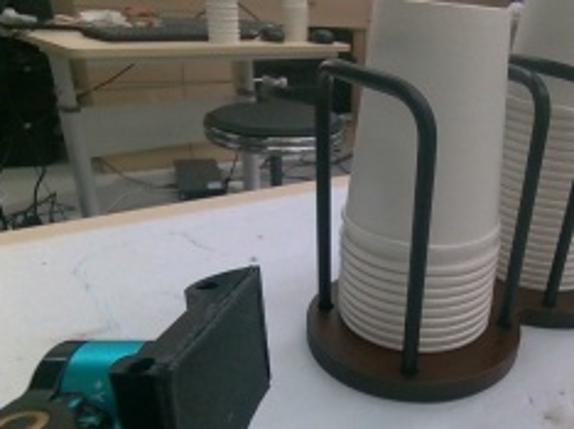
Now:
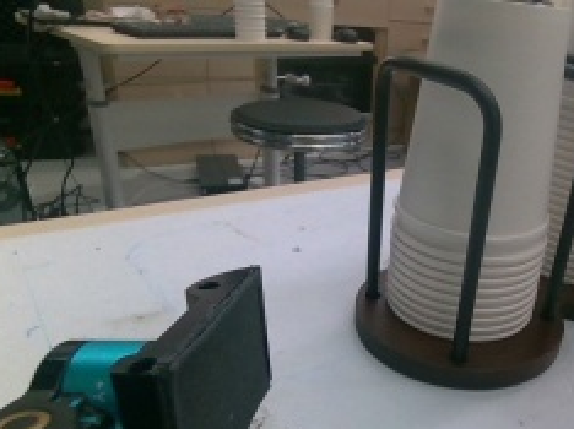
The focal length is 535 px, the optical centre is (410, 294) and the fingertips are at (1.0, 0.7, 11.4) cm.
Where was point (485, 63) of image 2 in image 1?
[421, 67]
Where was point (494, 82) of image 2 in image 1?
[429, 86]
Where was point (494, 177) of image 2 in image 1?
[432, 185]
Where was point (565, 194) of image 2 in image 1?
[517, 197]
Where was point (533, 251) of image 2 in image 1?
[484, 258]
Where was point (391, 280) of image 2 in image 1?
[341, 291]
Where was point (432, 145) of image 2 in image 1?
[374, 153]
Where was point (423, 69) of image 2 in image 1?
[354, 75]
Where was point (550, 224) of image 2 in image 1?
[502, 228]
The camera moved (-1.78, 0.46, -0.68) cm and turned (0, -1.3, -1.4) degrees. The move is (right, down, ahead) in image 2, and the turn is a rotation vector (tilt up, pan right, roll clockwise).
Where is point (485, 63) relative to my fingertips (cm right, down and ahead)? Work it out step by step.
Same point in image 1: (421, 67)
Lens distortion: small
Corrected for the turn = (421, 67) rotated by (0, 1.3, 1.4) degrees = (439, 67)
Shift in x = 439 - 485 = -46 px
Pixels from centre = 439 - 410 = 29 px
Depth = (focal length * move right - pixels from centre * move ahead) / shift = (535 * (-1.78) - 29 * (-0.68)) / (-46) = (-952.3 - (-19.72)) / (-46) = -932.58 / (-46) = 20.3 cm
Right of the camera = (x - centre x) * depth / focal length = (485 - 410) * 20.3 / 535 = 2.8 cm
Down from the camera = (y - centre y) * depth / focal length = (63 - 294) * 20.3 / 535 = -8.8 cm
From the fingertips = (right, down, depth) - fingertips = (2.8, -8.8, 20.3) - (1.0, 0.7, 11.4) = (1.8, -9.5, 8.9) cm
Would closing now pinch that exact spot? no
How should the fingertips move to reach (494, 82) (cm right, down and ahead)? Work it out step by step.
Same point in image 1: (429, 86)
Lens distortion: small
Corrected for the turn = (429, 86) rotated by (0, 1.3, 1.4) degrees = (446, 86)
Shift in x = 446 - 494 = -48 px
Pixels from centre = 446 - 410 = 36 px
Depth = (focal length * move right - pixels from centre * move ahead) / shift = (535 * (-1.78) - 36 * (-0.68)) / (-48) = (-952.3 - (-24.48)) / (-48) = -927.82 / (-48) = 19.3 cm
Right of the camera = (x - centre x) * depth / focal length = (494 - 410) * 19.3 / 535 = 3.0 cm
Down from the camera = (y - centre y) * depth / focal length = (82 - 294) * 19.3 / 535 = -7.6 cm
From the fingertips = (right, down, depth) - fingertips = (3.0, -7.6, 19.3) - (1.0, 0.7, 11.4) = (2.0, -8.3, 7.9) cm
Would closing now pinch that exact spot? no
